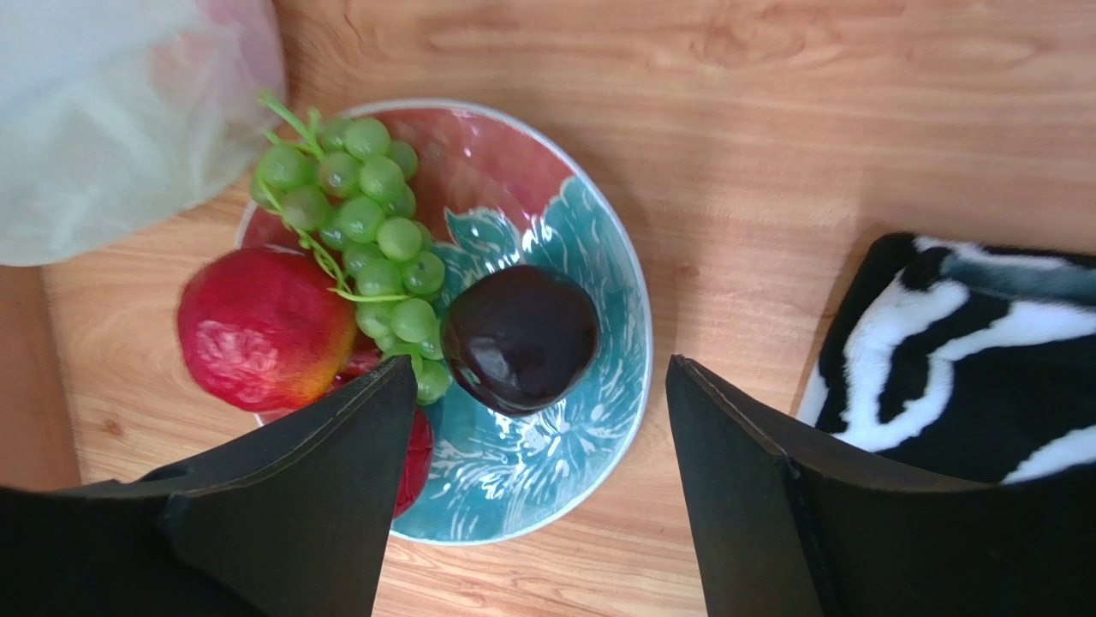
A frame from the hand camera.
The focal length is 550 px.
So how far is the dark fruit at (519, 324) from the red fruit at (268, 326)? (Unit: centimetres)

Approximately 10.2cm

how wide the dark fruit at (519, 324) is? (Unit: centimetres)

Approximately 5.7cm

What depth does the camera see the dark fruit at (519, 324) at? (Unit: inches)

Approximately 8.1in

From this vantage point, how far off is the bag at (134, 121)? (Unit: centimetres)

Approximately 20.2cm

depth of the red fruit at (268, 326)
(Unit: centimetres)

Approximately 21.9cm

